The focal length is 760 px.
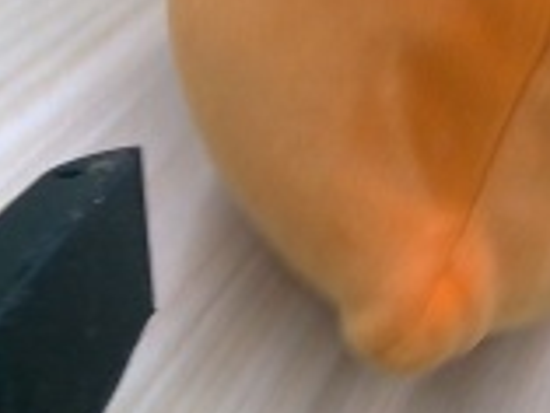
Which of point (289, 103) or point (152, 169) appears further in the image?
point (152, 169)

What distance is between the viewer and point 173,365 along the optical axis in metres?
0.152

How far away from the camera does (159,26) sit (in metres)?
0.215

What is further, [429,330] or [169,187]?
[169,187]

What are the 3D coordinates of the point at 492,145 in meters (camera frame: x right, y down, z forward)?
(0.031, -0.009, 0.105)

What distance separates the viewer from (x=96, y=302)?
87 millimetres

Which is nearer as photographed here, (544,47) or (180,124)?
(544,47)

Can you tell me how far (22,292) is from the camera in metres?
0.070

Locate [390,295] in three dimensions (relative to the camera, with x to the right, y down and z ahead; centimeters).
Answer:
(1.5, 1.1, 9.5)

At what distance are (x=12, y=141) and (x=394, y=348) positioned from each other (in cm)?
11.8

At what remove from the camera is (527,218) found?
10.9 cm

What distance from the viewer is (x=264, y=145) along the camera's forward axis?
0.105m

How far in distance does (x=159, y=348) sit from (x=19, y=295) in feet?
0.284

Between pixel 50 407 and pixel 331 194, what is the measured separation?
42 millimetres

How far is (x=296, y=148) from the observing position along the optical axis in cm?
10.0

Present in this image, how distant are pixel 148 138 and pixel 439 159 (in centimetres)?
10.8

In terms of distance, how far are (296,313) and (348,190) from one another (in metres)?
0.071

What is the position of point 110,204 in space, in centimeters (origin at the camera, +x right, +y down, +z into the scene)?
(-1.9, 0.0, 9.1)

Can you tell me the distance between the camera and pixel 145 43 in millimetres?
210

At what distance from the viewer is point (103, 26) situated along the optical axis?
21.2 centimetres

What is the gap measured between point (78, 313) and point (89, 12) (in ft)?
0.495
